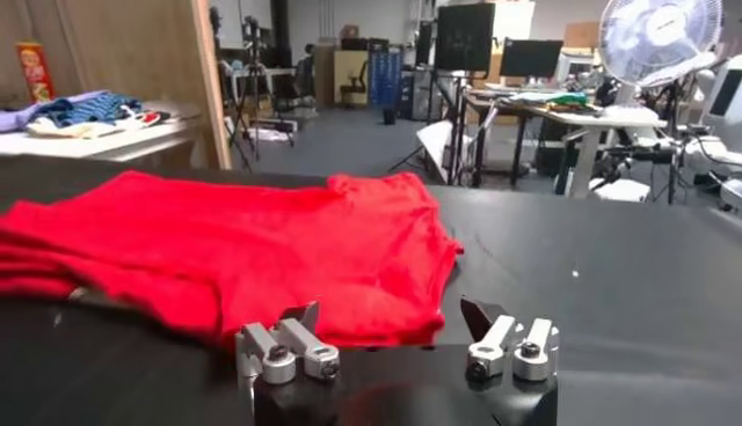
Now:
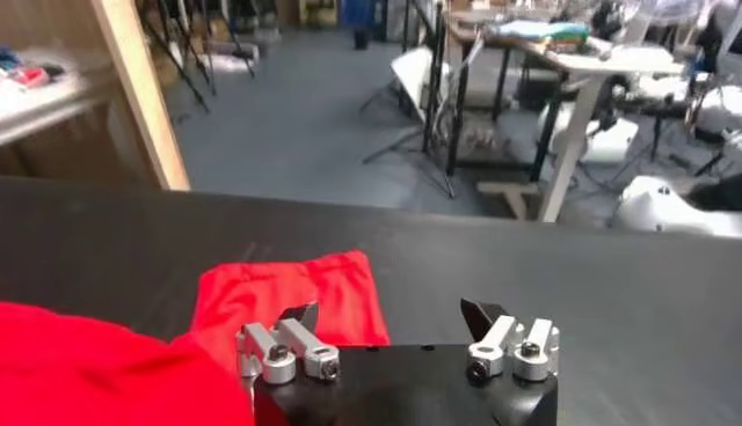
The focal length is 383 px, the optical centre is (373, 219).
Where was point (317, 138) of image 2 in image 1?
hidden
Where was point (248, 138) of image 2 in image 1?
hidden
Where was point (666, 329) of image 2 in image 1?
[603, 236]
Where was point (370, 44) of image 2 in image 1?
[397, 120]
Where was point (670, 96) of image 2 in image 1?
[658, 145]
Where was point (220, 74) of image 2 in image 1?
[264, 144]
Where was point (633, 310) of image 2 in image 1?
[582, 228]
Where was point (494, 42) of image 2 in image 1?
[506, 109]
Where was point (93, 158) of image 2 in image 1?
hidden
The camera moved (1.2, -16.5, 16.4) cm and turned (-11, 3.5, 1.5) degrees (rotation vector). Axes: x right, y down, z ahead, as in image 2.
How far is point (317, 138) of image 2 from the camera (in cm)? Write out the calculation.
Match in image 1: hidden, so can't triangulate
Depth by eye: about 267.3 cm
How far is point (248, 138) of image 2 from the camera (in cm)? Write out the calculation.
Match in image 1: hidden, so can't triangulate
Depth by eye: about 265.2 cm
